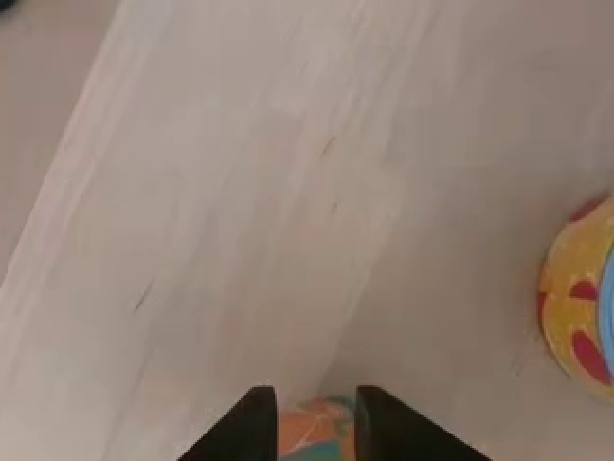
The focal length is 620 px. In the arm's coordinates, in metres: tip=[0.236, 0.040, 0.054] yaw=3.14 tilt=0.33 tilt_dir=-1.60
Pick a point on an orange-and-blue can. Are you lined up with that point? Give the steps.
Orange-and-blue can: pixel (311, 422)
Where the gripper would land: (290, 367)
Gap right in the picture ≈ 0.004 m
Gap up in the picture ≈ -0.011 m
Picture right, in the arm's axes = (cos(yaw), sin(yaw)) = (cos(3.14), sin(3.14)) = (-1.000, 0.002)
Picture up, in the arm's axes = (-sin(yaw), cos(yaw)) = (-0.002, -1.000)
Move = gap right × picture right + gap up × picture up = 0.004 × (-1.000, 0.002) + (-0.011) × (-0.002, -1.000) = (-0.004, 0.011) m
New position = tip + move = (0.236, 0.040) + (-0.004, 0.011) = (0.232, 0.051) m
Distance to move = √((-0.004)² + 0.011²) = 0.012 m
Lined up (within 0.02 m)? 0.012 < 0.02, so yes
